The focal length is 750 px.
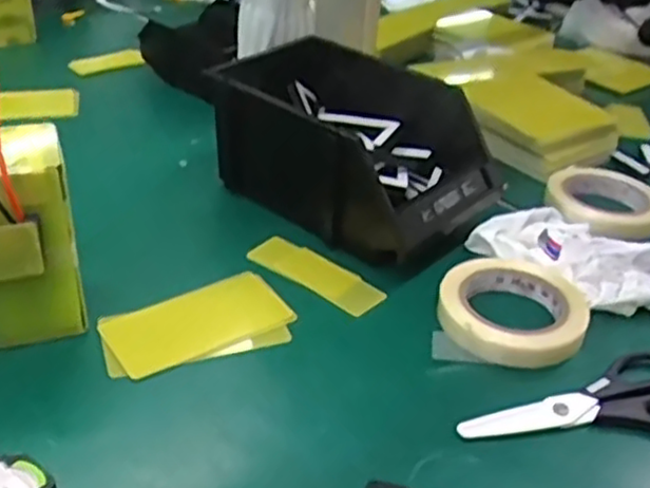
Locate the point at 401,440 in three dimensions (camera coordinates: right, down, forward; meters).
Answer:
(0.050, 0.129, 0.492)

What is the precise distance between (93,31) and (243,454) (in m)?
0.888

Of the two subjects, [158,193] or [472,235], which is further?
[158,193]

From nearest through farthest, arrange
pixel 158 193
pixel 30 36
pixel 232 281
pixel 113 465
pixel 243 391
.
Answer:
pixel 113 465, pixel 243 391, pixel 232 281, pixel 158 193, pixel 30 36

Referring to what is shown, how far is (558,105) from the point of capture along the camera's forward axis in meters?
0.946

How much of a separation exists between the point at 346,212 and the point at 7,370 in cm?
29.9

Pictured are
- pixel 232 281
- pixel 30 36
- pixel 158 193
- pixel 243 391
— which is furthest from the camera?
pixel 30 36

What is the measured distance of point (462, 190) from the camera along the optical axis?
26.49 inches

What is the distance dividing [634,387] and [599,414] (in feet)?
0.143

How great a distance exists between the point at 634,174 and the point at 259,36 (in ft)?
1.483

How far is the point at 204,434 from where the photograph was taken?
48.5cm

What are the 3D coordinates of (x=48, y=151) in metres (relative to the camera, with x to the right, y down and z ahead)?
(-0.184, -0.061, 0.491)

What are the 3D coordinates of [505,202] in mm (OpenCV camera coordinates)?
(184, -42, 761)

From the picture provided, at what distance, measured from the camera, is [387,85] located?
73.4 cm

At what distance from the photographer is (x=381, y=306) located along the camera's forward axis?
0.603 meters

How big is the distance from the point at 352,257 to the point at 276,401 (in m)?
0.181

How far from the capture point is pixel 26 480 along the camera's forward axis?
0.927ft

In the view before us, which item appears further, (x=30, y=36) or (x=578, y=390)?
(x=30, y=36)

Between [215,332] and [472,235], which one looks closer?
[215,332]

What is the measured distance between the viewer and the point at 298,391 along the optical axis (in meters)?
0.532

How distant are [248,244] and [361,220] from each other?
103 millimetres

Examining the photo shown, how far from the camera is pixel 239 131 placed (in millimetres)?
688

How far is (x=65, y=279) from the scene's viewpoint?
1.734ft
